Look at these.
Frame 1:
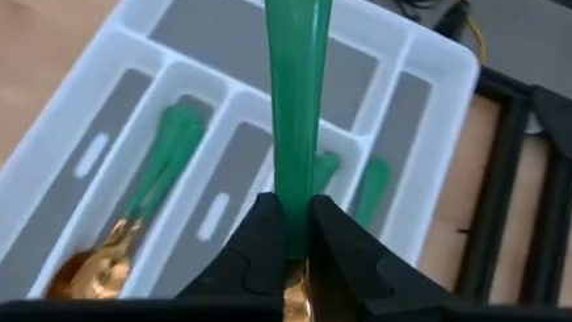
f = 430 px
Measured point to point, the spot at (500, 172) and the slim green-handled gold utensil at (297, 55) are 34.8 cm apart.
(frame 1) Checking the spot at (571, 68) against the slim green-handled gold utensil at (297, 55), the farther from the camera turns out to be the spot at (571, 68).
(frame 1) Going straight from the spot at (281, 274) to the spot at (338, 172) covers 29.5 cm.
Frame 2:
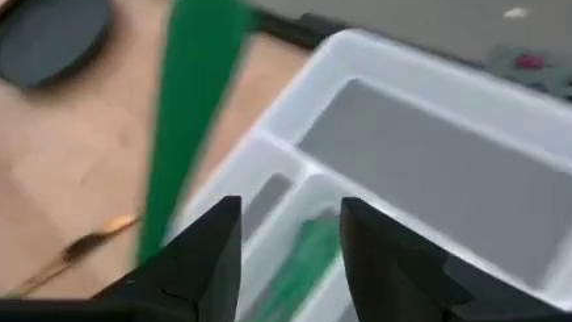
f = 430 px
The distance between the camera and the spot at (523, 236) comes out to 30.9 cm.
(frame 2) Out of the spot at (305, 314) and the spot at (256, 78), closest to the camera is the spot at (305, 314).
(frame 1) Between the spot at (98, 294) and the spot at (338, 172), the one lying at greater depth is the spot at (338, 172).
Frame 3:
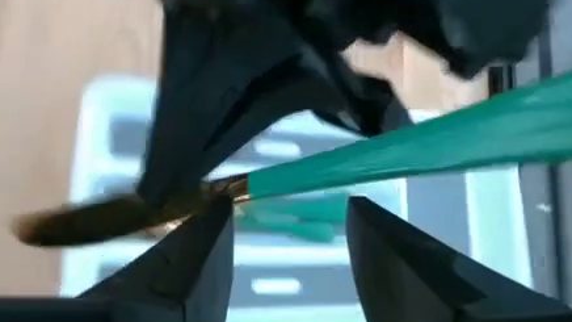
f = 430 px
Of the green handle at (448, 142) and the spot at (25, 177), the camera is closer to the green handle at (448, 142).
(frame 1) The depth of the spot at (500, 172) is 38.8 cm.
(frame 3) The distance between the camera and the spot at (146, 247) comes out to 31.3 cm.
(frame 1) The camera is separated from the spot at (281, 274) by 6.7 cm.
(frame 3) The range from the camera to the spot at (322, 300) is 35.9 cm.
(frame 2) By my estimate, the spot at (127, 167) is 43.4 cm from the camera.
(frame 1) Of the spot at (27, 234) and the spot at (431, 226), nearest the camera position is the spot at (27, 234).
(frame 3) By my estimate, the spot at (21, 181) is 30.0 cm from the camera.
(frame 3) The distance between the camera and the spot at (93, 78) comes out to 32.7 cm.
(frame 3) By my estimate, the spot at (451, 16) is 11.5 cm from the camera.
